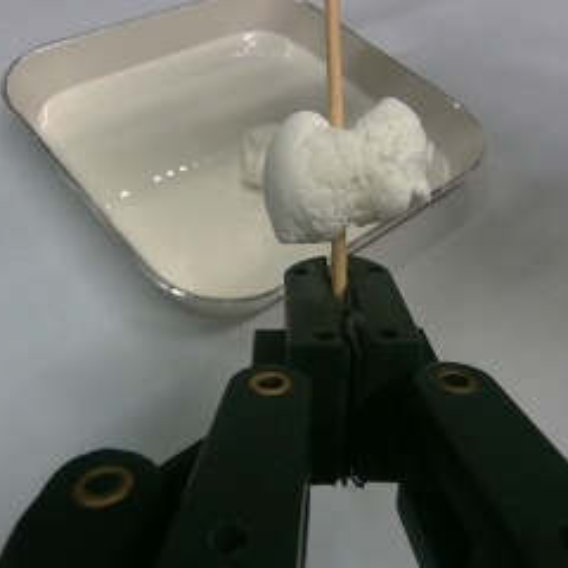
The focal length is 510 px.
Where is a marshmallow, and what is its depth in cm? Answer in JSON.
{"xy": [344, 176], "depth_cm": 9.1}
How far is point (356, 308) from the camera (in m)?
0.088
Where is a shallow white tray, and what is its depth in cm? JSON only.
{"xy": [138, 98], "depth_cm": 22.0}
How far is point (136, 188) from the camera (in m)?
0.190
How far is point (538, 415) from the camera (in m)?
0.158
